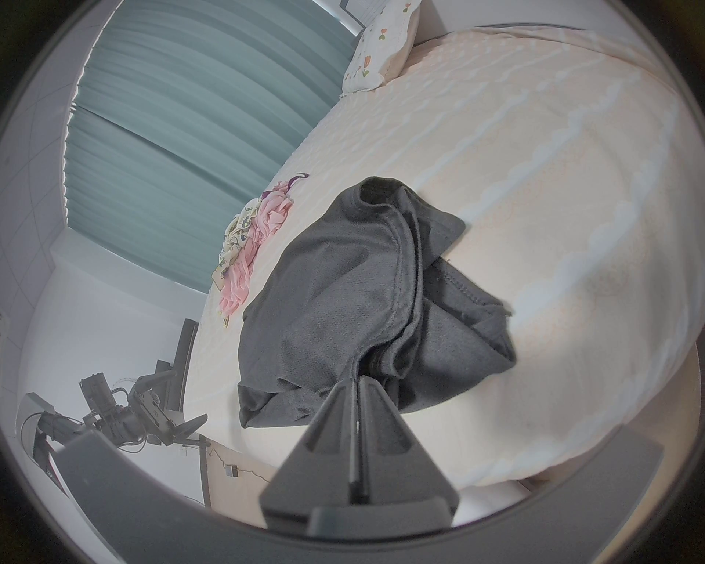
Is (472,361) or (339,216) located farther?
(339,216)

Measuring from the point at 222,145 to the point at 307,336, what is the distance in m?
1.80

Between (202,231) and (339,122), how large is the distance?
75.92 inches

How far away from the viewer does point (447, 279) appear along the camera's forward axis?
117 millimetres

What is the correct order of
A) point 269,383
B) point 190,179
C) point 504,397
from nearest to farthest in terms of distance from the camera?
point 504,397 → point 269,383 → point 190,179

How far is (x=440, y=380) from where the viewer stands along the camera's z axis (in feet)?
0.30

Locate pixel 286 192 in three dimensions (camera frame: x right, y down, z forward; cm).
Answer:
(-21.2, -28.8, 56.2)

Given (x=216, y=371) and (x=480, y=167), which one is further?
(x=216, y=371)

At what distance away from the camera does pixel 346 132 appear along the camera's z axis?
1.366 ft

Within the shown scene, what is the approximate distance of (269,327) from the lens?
0.20 metres

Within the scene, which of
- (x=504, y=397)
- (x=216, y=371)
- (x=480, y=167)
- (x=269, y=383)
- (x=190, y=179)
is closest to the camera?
(x=504, y=397)

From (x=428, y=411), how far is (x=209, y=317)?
105.6cm

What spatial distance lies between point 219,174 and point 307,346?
1879 mm

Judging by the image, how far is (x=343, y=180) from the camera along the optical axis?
0.983ft

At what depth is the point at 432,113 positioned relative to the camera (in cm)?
20.2

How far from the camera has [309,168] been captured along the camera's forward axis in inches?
19.87

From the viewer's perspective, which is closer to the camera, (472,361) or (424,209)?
(472,361)

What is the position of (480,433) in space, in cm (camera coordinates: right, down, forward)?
(6.7, 7.9, 7.1)

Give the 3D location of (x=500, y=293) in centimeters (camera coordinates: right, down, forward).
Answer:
(8.5, 0.7, 9.2)

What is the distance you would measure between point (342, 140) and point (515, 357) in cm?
52.5

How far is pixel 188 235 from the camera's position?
165.8cm

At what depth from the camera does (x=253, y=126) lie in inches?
42.92

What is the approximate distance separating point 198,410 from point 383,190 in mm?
913
